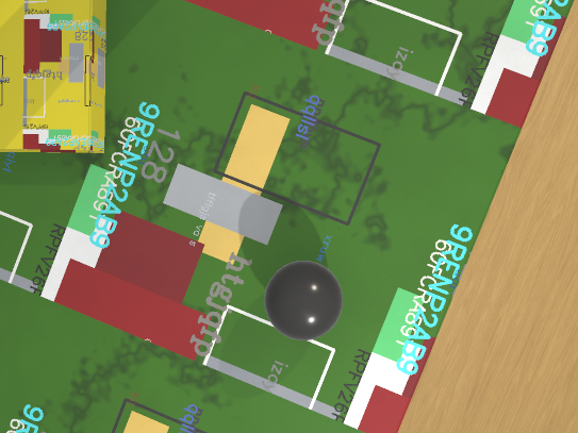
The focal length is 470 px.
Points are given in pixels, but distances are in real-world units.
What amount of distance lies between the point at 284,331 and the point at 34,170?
0.183 meters

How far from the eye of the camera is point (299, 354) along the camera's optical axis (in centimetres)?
28.3

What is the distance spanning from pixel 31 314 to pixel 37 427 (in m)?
0.069

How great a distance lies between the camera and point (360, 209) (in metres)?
0.277

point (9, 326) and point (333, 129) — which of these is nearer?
point (333, 129)

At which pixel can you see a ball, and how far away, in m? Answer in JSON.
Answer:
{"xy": [303, 300], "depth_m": 0.239}

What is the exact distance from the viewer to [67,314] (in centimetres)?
29.6

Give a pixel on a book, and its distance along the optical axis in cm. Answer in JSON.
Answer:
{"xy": [38, 55], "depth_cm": 27.5}

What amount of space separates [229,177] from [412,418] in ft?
2.760

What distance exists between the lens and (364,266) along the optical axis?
0.910 ft

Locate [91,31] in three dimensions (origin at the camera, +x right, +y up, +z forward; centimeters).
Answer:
(-11.3, 10.6, 27.2)

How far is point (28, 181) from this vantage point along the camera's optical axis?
0.296 m

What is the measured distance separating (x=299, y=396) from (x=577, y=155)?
2.837 ft

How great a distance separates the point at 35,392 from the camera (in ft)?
0.981

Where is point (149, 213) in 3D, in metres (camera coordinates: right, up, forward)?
(-0.084, 0.002, 0.289)

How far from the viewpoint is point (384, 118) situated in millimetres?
274

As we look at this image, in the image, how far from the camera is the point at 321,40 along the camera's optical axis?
10.87 inches
